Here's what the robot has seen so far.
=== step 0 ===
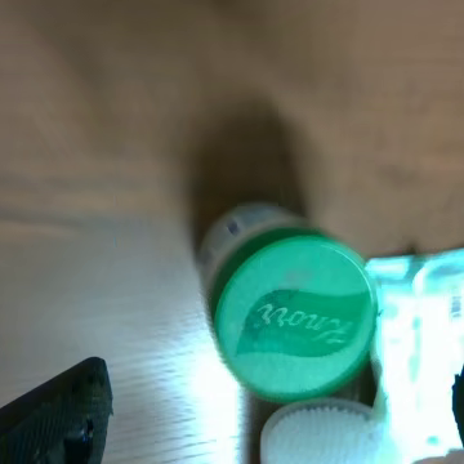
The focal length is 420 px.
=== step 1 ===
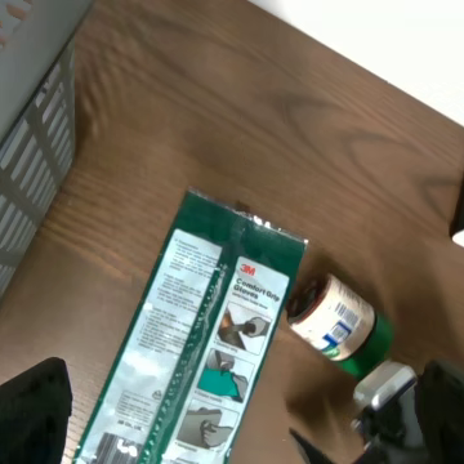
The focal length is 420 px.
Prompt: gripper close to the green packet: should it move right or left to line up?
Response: left

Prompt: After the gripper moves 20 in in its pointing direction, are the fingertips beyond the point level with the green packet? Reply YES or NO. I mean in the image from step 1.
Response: YES

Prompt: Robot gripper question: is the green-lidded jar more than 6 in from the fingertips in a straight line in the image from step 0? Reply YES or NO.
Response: NO

